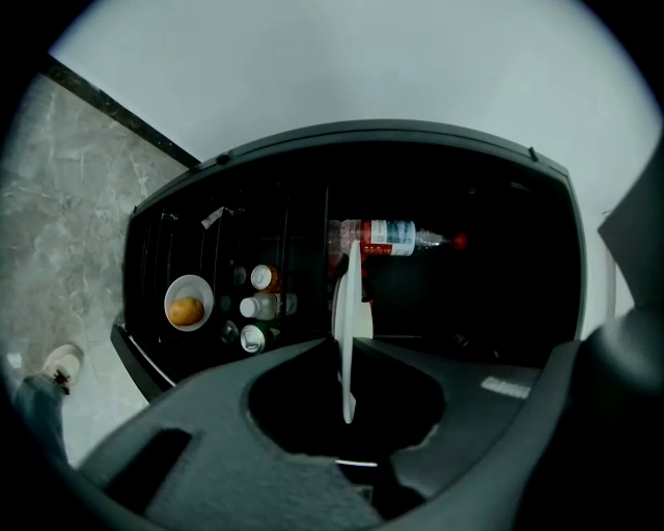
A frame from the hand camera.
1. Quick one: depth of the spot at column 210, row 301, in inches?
The camera is 15.1 inches from the spot at column 210, row 301.
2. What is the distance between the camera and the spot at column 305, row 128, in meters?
Maybe 0.138 meters.
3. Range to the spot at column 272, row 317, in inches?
I'd estimate 13.1 inches.
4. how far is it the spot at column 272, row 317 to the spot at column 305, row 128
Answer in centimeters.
I'd say 35.3 centimeters.
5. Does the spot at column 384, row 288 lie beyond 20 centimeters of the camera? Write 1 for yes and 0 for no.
1
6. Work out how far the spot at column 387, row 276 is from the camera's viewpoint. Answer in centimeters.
The spot at column 387, row 276 sits about 37.8 centimeters away.
